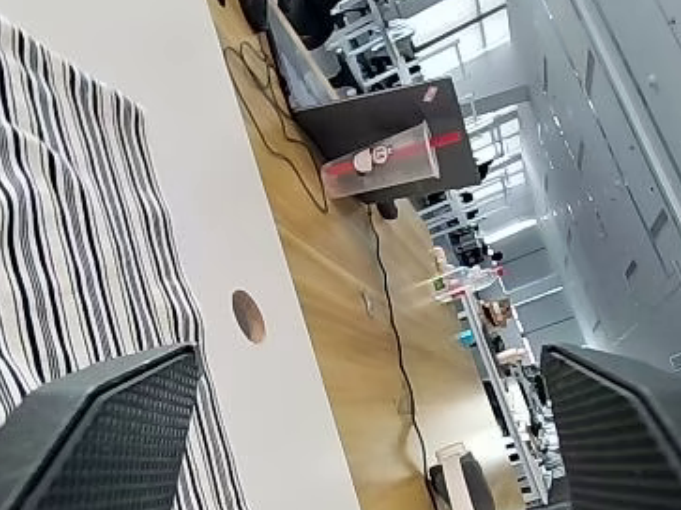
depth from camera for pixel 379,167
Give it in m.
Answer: about 0.896m
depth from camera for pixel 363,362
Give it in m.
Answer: about 0.712m
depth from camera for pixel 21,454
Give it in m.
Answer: about 0.064m
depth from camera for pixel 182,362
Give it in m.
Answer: about 0.096m
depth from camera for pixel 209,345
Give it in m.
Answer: about 0.386m
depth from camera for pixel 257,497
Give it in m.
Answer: about 0.357m
